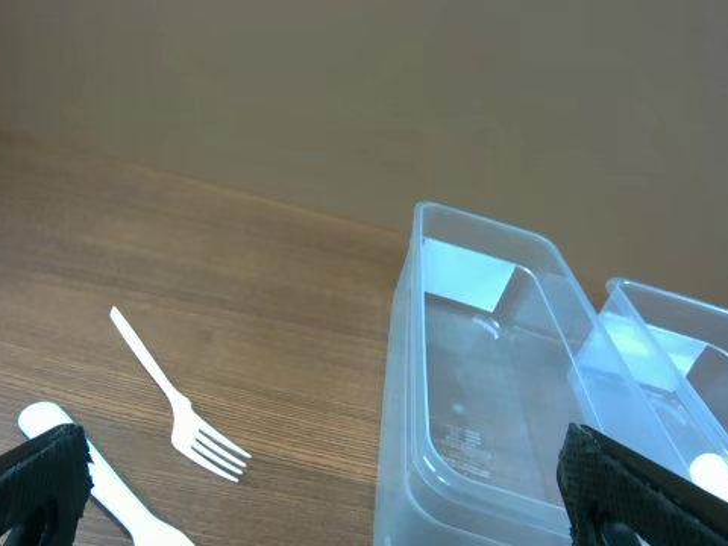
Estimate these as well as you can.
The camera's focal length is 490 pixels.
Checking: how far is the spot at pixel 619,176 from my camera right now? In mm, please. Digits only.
600
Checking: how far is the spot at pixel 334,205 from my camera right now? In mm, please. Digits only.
622
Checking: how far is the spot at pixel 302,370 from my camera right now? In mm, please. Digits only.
365
